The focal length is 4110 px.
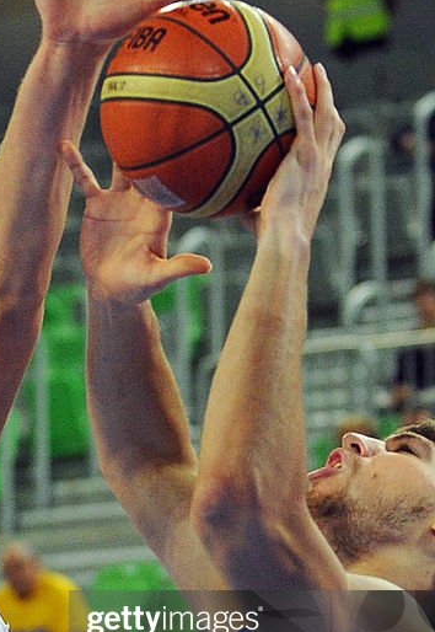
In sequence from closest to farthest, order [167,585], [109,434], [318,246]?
1. [109,434]
2. [167,585]
3. [318,246]

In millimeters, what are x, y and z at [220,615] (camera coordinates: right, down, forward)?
(6, 548, 7513)

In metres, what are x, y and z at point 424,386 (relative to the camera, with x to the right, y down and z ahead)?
(0.96, 0.33, 19.14)

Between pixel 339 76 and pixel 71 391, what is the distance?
13.0 m

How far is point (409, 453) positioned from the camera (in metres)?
7.30

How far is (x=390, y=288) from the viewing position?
24.2 metres

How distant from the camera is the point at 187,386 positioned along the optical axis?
2033 centimetres

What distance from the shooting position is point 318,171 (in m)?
6.57

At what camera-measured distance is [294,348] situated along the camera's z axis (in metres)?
6.27

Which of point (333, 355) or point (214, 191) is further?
point (333, 355)

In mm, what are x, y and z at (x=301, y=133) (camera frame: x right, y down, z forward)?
(135, -292, 6584)

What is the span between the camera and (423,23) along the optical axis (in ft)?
121

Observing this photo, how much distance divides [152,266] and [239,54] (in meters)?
0.38

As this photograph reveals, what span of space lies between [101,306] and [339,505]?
0.58 m

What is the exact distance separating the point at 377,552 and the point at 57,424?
1606 cm

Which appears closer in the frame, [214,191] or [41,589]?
[214,191]

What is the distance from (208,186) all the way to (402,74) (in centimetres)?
2840

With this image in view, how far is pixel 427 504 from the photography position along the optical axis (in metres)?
7.13

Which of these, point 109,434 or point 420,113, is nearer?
point 109,434

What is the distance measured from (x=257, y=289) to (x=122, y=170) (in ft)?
2.75

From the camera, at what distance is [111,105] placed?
706 centimetres

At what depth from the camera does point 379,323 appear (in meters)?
22.6

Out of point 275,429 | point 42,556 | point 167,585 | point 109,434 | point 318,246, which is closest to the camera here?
point 275,429
